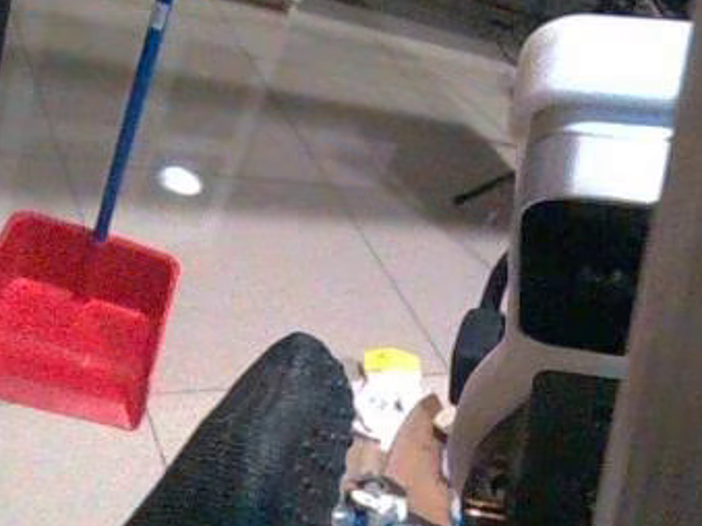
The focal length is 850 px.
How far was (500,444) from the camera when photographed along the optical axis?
0.160 m

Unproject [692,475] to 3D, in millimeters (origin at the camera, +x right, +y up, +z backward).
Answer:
(27, -17, -63)

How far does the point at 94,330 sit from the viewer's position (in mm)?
1177

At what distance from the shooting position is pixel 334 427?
3.61 inches

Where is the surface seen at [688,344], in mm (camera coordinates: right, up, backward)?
(26, -6, -62)

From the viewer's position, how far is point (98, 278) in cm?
121.1

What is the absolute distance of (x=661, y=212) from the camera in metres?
0.064

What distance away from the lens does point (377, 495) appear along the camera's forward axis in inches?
44.71

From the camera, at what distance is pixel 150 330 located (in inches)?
47.42

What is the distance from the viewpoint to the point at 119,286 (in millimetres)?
1219

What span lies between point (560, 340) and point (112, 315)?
112.8 cm

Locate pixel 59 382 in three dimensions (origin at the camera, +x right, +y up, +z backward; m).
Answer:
(-0.368, -0.152, -1.094)

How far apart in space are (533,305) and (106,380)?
1.051m

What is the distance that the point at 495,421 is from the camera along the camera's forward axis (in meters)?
0.161
